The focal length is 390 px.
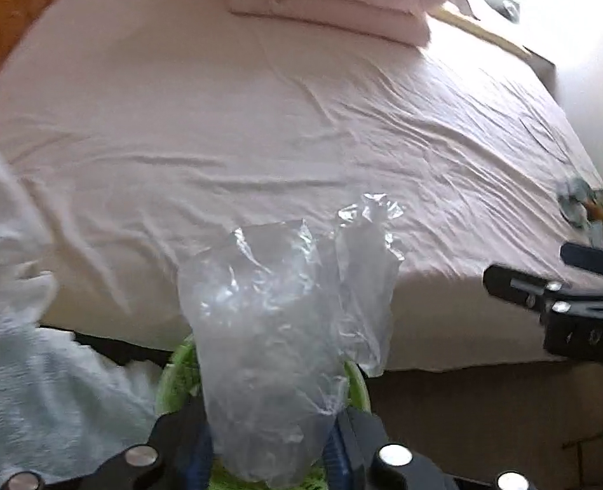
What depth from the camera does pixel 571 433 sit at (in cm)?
108.7

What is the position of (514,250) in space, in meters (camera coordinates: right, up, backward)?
(0.447, 0.000, -0.739)

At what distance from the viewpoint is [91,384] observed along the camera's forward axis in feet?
1.151

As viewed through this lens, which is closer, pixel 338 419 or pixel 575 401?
pixel 338 419

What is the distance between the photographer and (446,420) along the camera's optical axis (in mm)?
1005

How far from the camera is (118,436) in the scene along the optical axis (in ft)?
1.323

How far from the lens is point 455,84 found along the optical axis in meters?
1.074

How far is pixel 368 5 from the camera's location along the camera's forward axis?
0.992 metres

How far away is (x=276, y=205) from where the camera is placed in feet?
2.080

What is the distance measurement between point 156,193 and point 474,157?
72.7cm

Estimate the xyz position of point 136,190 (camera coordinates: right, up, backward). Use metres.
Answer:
(-0.259, 0.091, -0.584)

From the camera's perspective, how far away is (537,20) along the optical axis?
5.932 feet

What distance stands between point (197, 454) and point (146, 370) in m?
0.517

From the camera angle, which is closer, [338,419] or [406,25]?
[338,419]

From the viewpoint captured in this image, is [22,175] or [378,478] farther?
[22,175]

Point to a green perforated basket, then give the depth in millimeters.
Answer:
[173,380], 439 millimeters

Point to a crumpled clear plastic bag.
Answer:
(274,335)

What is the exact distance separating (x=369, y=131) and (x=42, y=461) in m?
0.798

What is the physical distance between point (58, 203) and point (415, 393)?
992mm
